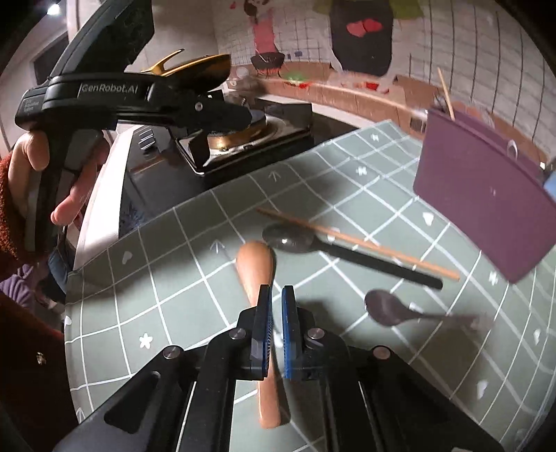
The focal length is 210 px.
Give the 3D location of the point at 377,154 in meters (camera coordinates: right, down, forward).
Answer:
(0.145, -0.117, 0.267)

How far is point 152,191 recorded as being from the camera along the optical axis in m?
0.27

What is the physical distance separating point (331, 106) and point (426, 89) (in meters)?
0.25

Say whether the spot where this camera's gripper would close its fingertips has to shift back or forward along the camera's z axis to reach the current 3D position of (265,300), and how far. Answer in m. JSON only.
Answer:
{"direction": "back", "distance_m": 0.028}

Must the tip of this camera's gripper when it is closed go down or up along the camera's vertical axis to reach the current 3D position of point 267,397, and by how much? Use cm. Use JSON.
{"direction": "down", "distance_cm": 6.2}

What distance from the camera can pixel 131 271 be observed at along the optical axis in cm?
17.7

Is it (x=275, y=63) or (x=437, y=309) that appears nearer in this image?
(x=437, y=309)

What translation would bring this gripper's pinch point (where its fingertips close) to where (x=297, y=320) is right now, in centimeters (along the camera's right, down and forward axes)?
(0.8, 0.0, -4.2)

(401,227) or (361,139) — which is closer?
(401,227)

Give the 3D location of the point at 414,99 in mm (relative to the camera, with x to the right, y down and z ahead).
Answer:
(245, -242, 264)

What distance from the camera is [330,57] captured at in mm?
353

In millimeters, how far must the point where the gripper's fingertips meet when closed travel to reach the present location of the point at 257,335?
53

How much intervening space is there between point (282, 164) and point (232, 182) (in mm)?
65

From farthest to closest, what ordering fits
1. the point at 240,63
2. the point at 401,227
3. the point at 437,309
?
1. the point at 240,63
2. the point at 401,227
3. the point at 437,309

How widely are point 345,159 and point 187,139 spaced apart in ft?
0.99

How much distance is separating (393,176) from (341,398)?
0.26 metres

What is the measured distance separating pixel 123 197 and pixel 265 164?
237mm

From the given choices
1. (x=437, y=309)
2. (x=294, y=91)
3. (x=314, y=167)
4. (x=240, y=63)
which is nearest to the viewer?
(x=437, y=309)

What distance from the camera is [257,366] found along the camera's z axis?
0.07 meters

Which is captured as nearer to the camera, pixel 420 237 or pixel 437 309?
pixel 437 309

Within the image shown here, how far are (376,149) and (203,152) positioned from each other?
0.25 meters

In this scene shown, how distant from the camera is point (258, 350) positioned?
0.07 metres

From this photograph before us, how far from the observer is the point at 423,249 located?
160mm

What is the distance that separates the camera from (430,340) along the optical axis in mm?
110

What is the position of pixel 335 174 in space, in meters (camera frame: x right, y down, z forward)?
(0.069, -0.072, 0.239)

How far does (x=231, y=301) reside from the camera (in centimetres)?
15.2

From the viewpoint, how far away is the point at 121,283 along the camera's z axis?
0.553 feet
